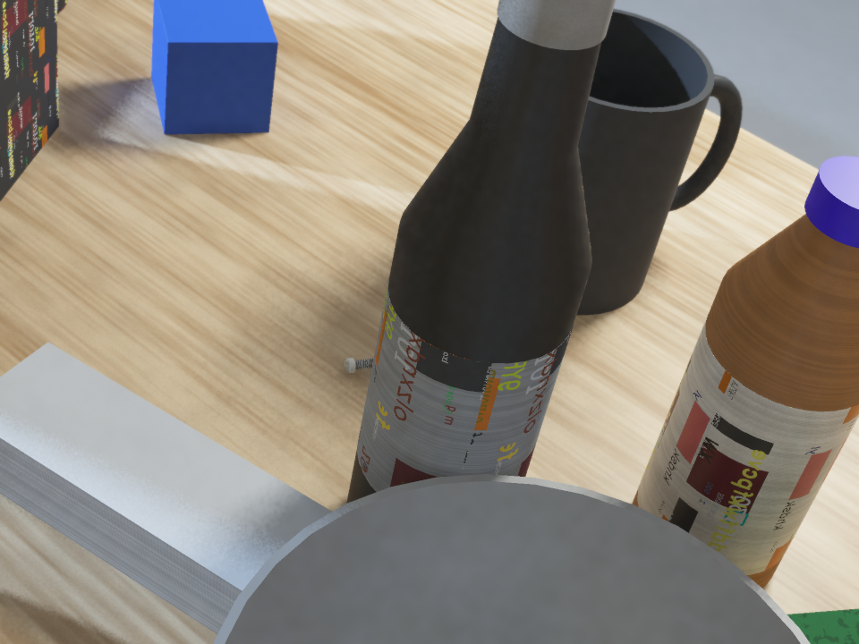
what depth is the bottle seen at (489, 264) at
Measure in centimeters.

38.3 cm

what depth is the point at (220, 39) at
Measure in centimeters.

63.3 cm

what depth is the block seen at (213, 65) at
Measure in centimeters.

63.9 cm

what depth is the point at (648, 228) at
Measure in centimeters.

58.6 cm

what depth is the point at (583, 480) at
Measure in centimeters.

53.2 cm

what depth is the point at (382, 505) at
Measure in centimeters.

42.3 cm

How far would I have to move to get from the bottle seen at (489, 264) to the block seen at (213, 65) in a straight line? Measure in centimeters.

30.2 cm

